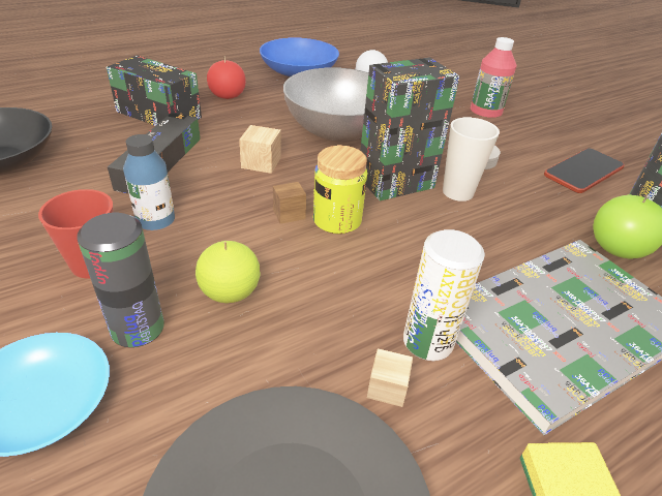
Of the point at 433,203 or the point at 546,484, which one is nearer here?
the point at 546,484

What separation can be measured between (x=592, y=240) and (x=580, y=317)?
0.184 metres

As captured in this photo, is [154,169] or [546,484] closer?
[546,484]

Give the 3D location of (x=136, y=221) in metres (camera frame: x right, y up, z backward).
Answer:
(-0.172, 0.023, -0.446)

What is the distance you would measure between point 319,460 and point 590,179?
0.623 metres

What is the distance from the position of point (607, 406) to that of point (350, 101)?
65.0cm

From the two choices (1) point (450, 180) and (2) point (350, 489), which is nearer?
(2) point (350, 489)

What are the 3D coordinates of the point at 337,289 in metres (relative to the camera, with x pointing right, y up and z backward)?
(0.008, -0.048, -0.584)

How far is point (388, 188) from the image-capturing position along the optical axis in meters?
0.717

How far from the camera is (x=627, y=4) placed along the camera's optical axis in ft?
5.523

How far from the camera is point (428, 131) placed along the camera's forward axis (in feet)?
2.244

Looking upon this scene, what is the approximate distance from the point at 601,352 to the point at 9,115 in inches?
34.48

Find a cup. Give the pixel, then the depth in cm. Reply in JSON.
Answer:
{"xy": [468, 156], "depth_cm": 68.4}

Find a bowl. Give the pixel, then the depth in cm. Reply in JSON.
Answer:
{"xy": [298, 55], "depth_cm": 111.6}

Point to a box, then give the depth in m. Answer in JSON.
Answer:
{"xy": [405, 125], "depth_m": 0.660}

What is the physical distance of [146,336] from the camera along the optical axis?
498mm

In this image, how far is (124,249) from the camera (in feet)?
1.401

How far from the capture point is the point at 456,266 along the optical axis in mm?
428

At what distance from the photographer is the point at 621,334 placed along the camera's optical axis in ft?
1.739

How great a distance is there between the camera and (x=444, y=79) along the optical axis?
640 millimetres
